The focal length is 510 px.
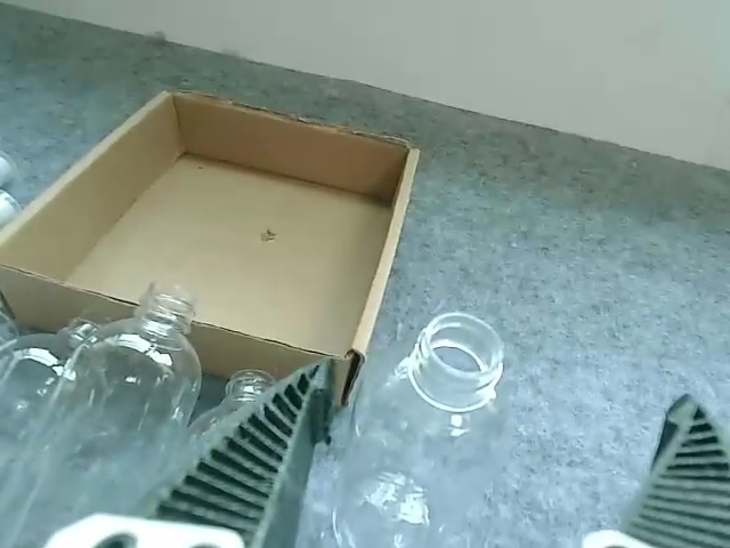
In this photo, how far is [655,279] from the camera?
12.30 inches

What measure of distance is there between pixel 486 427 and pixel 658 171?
0.969 ft

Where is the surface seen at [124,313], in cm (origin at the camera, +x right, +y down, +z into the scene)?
(-9.6, 1.5, 19.6)

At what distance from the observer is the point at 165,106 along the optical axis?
0.294 meters

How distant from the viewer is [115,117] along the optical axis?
343mm

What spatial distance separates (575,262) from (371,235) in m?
0.125

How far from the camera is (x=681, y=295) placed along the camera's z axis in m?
0.305

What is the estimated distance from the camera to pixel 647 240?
13.38 inches

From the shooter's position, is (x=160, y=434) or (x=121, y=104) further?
(x=121, y=104)

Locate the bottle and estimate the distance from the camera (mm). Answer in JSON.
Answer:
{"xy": [439, 445], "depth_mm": 213}

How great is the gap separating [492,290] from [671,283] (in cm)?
11.8

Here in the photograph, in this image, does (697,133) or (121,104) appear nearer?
(121,104)

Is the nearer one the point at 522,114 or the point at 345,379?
the point at 345,379

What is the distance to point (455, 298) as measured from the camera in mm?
274

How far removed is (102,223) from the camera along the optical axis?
0.257 m

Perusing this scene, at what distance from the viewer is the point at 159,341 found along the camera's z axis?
0.581 ft

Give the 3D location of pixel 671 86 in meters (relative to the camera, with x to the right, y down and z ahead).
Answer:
(0.224, -0.144, 0.393)

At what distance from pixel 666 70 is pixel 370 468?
1.202ft
